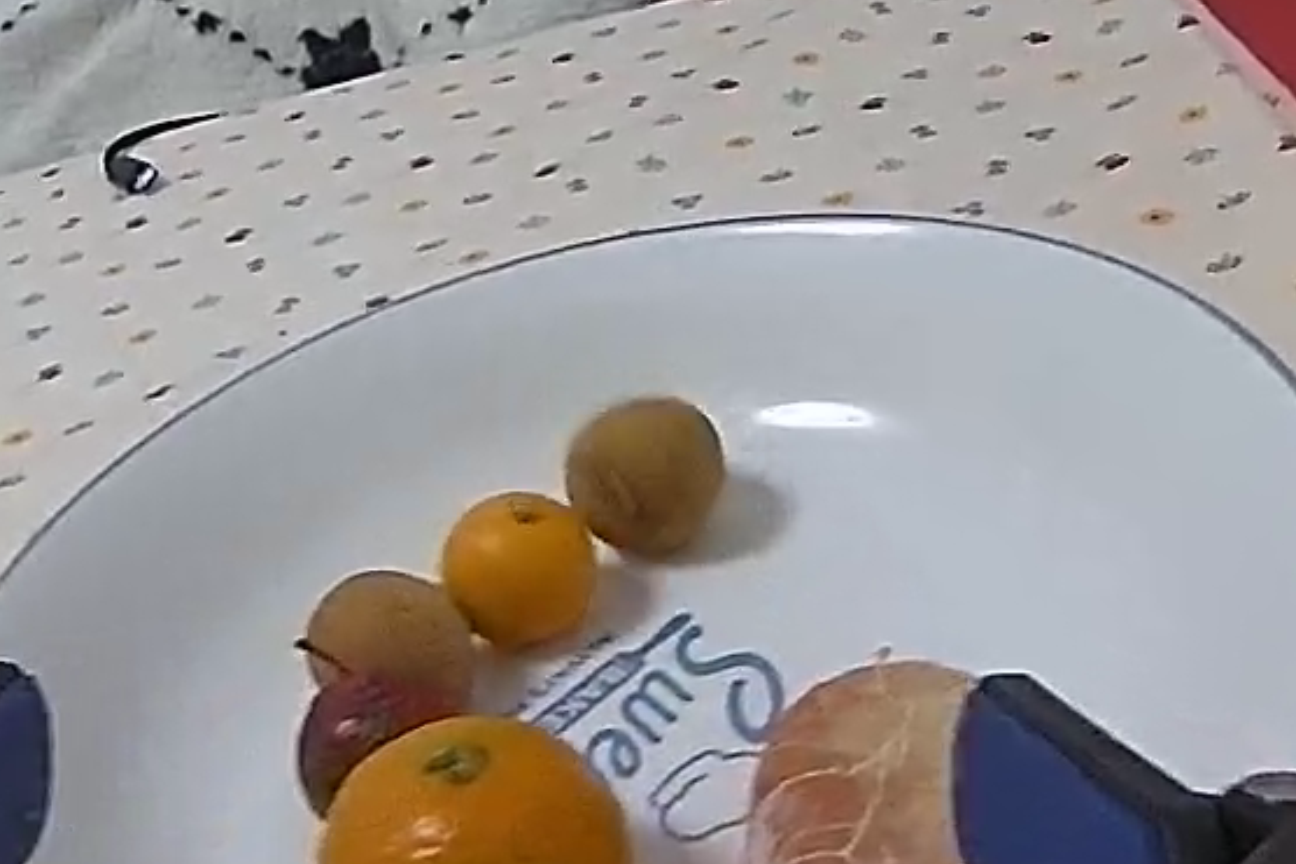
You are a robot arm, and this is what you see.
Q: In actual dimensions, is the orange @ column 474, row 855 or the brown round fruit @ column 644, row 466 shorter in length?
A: the brown round fruit
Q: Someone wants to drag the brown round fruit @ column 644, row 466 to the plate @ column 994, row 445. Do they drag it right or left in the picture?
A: right
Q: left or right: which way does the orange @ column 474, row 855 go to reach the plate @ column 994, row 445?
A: right
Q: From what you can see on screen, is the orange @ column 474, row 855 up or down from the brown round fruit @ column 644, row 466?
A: down
